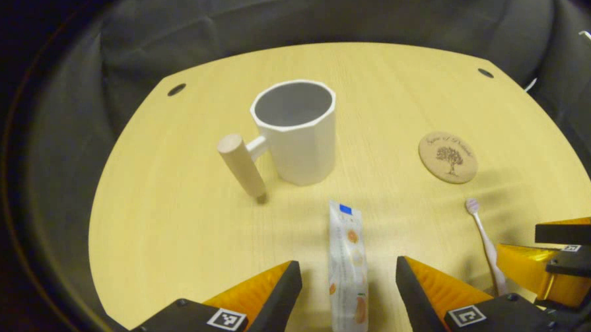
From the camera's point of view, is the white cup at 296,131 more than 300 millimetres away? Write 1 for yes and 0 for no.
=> 0
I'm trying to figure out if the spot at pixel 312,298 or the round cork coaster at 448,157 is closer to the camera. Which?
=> The spot at pixel 312,298.
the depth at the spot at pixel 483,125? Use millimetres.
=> It's 260 millimetres away.
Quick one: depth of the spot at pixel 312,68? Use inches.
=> Roughly 16.7 inches.
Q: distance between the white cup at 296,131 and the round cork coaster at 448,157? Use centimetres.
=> It comes to 21.9 centimetres.
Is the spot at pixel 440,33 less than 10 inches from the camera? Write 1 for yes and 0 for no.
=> 0
